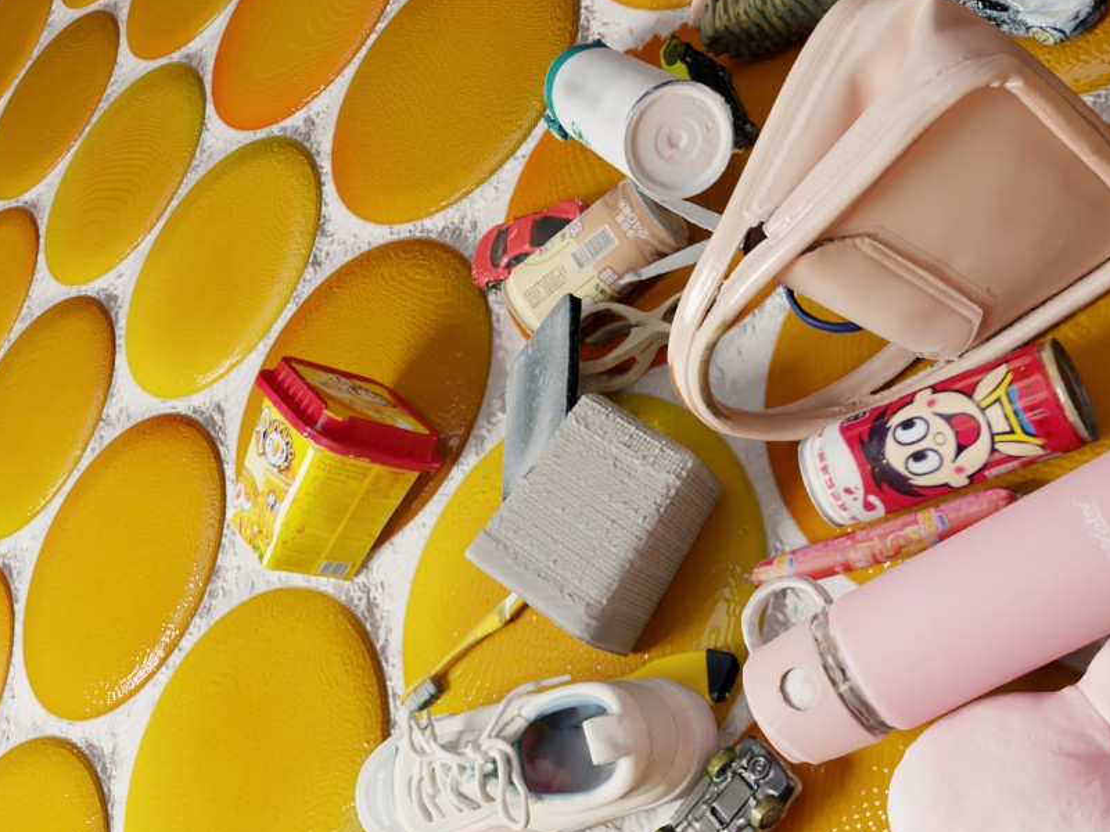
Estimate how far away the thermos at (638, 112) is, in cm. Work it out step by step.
Edge pixels: (547, 73), (728, 164)
True span across the line of sight ≈ 12.9 cm
Apparent span = √((728 − 547)² + (164 − 73)²) = 203 px
Focal length ≈ 1270 px
Distance from the camera = focal length × true span ÷ apparent span = 1270 × 12.9 ÷ 203 = 80.7 cm
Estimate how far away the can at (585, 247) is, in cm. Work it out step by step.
Edge pixels: (517, 325), (669, 211)
True span across the line of sight ≈ 12.3 cm
Apparent span = √((669 − 517)² + (325 − 211)²) = 190 px
Distance from the camera = focal length × true span ÷ apparent span = 1270 × 12.3 ÷ 190 = 82.2 cm
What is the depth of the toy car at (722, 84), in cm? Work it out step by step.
Edge pixels: (667, 37), (756, 138)
True span across the line of sight ≈ 8.7 cm
Apparent span = √((756 − 667)² + (138 − 37)²) = 135 px
Distance from the camera = focal length × true span ÷ apparent span = 1270 × 8.7 ÷ 135 = 81.8 cm
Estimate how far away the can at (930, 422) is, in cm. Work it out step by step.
Edge pixels: (807, 492), (1083, 384)
True span across the line of sight ≈ 14.5 cm
Apparent span = √((1083 − 807)² + (492 − 384)²) = 296 px
Distance from the camera = focal length × true span ÷ apparent span = 1270 × 14.5 ÷ 296 = 62.2 cm
